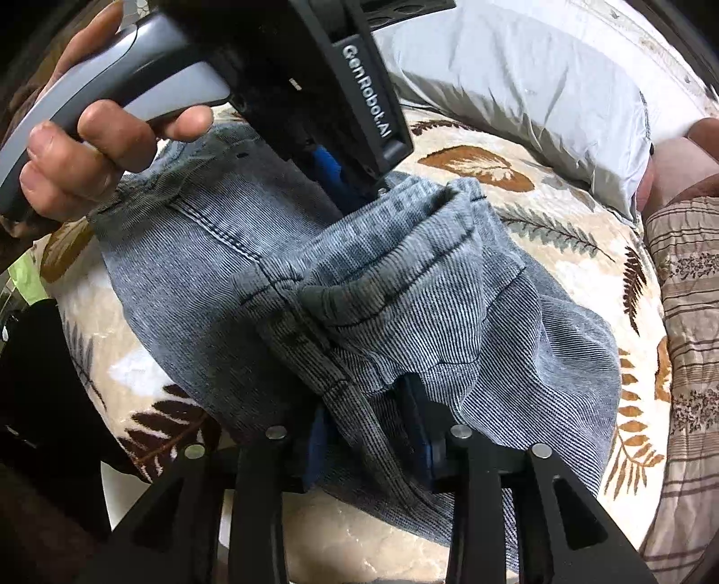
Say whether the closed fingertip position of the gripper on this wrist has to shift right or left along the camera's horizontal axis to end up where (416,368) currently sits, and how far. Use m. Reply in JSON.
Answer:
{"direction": "right", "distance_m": 0.020}

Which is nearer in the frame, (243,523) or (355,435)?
(243,523)

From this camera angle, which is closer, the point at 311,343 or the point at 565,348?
the point at 311,343

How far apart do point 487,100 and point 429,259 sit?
42.2cm

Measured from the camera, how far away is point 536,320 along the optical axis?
11.2cm

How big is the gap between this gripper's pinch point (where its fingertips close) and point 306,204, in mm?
106

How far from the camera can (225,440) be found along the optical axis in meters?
0.11

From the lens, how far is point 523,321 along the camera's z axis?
0.11 metres

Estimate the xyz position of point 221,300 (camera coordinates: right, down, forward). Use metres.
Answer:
(-0.066, -0.003, 0.117)

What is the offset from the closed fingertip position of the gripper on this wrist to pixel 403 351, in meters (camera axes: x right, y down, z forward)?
(0.014, -0.020, -0.029)

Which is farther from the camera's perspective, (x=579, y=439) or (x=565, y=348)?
(x=565, y=348)

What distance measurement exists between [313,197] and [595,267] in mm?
303

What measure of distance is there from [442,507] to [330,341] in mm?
80

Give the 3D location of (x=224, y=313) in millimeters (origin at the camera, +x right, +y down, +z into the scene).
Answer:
(-63, 3, 114)

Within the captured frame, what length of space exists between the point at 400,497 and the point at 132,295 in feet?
0.53

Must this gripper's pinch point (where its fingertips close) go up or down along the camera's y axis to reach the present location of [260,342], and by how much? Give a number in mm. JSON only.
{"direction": "up", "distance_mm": 21}

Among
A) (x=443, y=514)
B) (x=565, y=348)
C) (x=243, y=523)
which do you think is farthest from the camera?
(x=565, y=348)

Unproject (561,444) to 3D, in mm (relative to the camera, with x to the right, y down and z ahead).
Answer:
(95, 66, 94)

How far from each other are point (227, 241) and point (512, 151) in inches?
17.33

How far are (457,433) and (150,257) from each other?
0.17 m

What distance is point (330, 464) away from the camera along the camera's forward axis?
9.8 centimetres

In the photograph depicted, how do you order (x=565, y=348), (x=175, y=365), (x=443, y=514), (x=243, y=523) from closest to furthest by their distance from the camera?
1. (x=243, y=523)
2. (x=443, y=514)
3. (x=175, y=365)
4. (x=565, y=348)

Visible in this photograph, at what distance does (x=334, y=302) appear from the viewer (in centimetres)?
9.4

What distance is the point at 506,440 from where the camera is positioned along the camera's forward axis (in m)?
0.10

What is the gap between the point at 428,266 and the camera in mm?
97

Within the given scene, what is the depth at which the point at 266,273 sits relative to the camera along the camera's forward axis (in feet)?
0.34

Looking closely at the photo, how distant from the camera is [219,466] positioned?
60 mm
